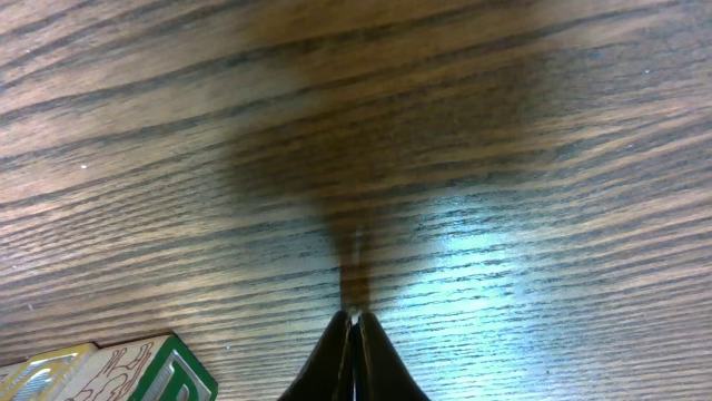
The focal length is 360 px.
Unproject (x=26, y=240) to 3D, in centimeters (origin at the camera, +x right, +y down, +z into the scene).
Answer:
(-9.1, 1.1, 9.9)

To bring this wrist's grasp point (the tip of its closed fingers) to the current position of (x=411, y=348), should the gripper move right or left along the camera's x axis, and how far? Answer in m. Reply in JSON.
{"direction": "right", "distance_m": 0.017}

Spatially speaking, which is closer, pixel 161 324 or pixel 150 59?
pixel 150 59

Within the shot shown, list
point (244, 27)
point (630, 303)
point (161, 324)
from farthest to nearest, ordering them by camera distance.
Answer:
1. point (161, 324)
2. point (630, 303)
3. point (244, 27)

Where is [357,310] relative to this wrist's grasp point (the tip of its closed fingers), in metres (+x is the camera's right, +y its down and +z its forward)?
(0.002, -0.004, 0.005)

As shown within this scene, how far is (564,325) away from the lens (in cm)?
9.5

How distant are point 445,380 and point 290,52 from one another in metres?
0.102

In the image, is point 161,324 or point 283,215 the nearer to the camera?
point 283,215

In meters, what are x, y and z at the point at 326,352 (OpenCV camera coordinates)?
(-0.005, 0.030, 0.070)

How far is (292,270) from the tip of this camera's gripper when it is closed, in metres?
0.023

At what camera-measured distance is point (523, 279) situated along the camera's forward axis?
0.089 metres

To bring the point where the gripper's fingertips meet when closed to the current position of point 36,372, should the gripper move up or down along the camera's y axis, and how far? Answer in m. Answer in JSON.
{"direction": "down", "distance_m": 0.021}

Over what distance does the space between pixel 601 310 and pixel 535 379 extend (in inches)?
1.20

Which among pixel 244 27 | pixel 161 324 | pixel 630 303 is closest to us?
pixel 244 27

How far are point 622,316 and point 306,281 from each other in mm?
82

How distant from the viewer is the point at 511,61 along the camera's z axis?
0.066m

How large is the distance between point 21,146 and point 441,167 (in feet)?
0.321

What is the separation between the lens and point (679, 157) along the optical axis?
2.78 inches

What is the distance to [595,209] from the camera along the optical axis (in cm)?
7.8

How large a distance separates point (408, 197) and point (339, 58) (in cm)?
3.3

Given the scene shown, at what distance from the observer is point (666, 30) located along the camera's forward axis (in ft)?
0.199

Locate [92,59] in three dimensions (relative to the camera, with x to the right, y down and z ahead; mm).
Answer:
(-53, -29, 73)

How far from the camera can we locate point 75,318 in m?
0.113

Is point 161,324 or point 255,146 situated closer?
point 255,146

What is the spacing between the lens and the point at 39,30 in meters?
0.071

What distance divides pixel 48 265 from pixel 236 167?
71mm

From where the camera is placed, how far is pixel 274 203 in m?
0.085
